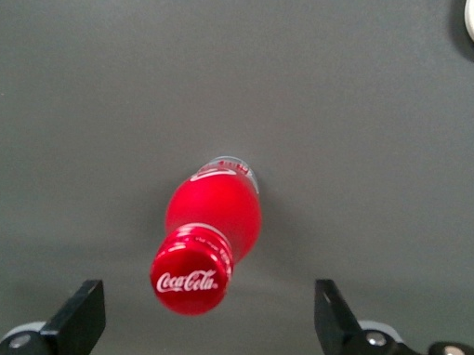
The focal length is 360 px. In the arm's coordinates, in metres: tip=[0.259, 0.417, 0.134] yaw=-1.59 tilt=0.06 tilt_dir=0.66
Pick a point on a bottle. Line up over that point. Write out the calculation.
Bottle: pixel (212, 227)
Going straight down, the gripper lands at: (205, 286)
Offset right in the image ≈ 0.005 m
Offset up in the image ≈ 0.030 m
Image right, in the arm's axes = (cos(yaw), sin(yaw)) = (cos(-1.59), sin(-1.59)) = (-0.019, -1.000)
Image up, in the arm's axes = (-sin(yaw), cos(yaw)) = (1.000, -0.019)
Move = offset right * image right + offset up * image up = 0.005 * (-0.019, -1.000) + 0.030 * (1.000, -0.019) = (0.030, -0.006) m
Target = tip + move = (0.259, 0.417) + (0.030, -0.006) = (0.289, 0.411) m
Length of the move = sqrt(0.030^2 + (-0.006)^2) = 0.031 m
Lined up already (within 0.02 m)? 0.031 >= 0.02, so no
